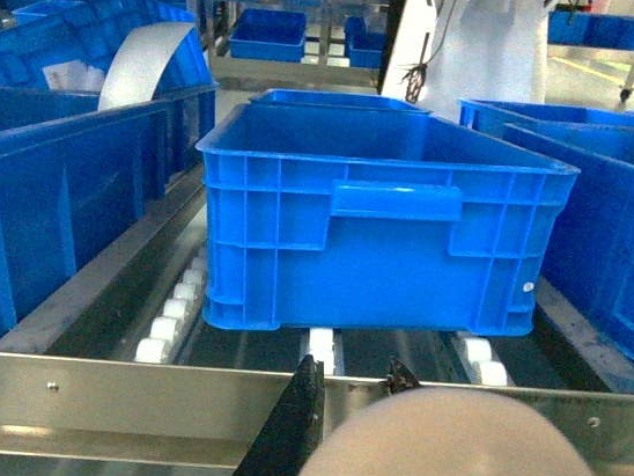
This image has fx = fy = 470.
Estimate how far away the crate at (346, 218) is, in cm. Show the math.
Real size ≈ 29.7 cm
Edges: (208, 215), (551, 223)
Size in pixels = sqrt((551 - 208)^2 + (223 - 215)^2) = 343 px
Distance from the camera = focal length * real size / size in pixels = 470 * 29.7 / 343 = 40.7 cm
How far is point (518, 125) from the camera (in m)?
0.710
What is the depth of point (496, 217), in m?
0.395
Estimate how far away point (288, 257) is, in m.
0.403
